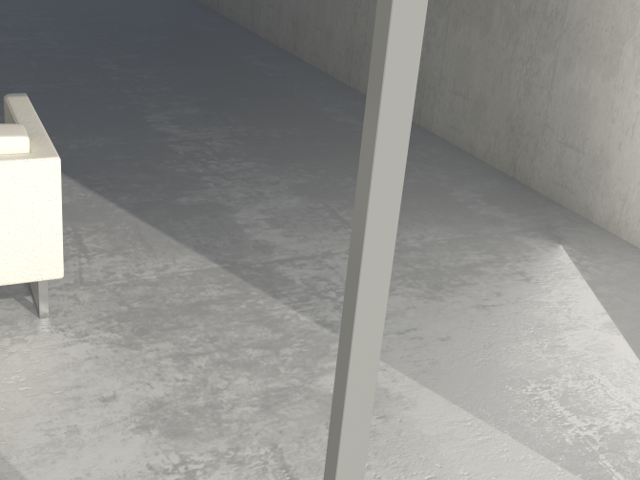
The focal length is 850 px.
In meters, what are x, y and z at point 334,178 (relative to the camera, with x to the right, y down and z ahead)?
(0.08, -0.33, 4.48)

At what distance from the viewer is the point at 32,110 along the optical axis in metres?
3.13

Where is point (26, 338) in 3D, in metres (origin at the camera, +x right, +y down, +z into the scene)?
(-0.97, 0.33, 2.80)

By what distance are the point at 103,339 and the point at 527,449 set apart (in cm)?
140

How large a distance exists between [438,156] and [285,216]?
1399 mm

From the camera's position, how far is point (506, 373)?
9.47 ft

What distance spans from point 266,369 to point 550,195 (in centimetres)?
230

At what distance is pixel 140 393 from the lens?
2588mm

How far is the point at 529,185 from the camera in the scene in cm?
463

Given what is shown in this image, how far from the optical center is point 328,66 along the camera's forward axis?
663 cm

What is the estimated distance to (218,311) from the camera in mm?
3084

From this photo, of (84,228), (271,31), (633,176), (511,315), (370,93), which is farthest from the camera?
(271,31)

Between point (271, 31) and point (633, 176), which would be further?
point (271, 31)

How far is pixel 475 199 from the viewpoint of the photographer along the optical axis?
14.4 feet

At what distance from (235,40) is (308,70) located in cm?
114

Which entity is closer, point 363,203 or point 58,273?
point 363,203

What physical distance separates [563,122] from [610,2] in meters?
0.65

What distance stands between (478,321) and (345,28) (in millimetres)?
3674

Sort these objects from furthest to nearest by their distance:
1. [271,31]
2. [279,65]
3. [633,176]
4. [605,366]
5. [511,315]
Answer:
[271,31], [279,65], [633,176], [511,315], [605,366]

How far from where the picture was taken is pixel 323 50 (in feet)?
21.9

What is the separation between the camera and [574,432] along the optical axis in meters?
2.62

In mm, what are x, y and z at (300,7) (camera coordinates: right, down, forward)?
(-163, -1936, 6976)

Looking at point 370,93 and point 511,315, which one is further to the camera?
point 511,315
